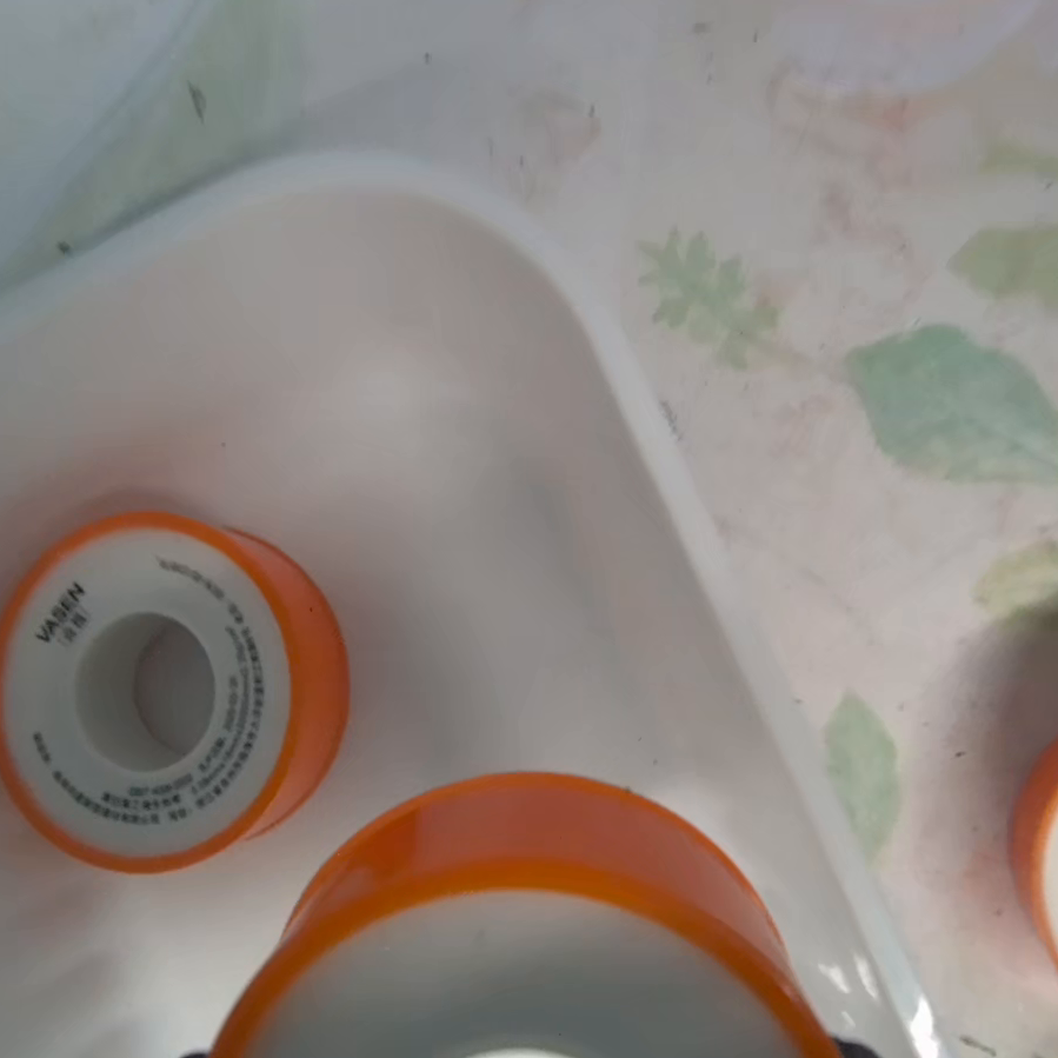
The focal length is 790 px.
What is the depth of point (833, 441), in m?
0.178
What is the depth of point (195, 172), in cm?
19.1
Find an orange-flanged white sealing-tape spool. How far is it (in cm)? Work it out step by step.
Location: (525, 916)
Edges: (227, 1020), (816, 1020)
Size in pixels = 816 - 227 = 589 px
Real size ~ 5.0 cm
Depth = focal length * real size / size in pixels = 790 * 5.0 / 589 = 6.7 cm
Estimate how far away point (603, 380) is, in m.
0.118
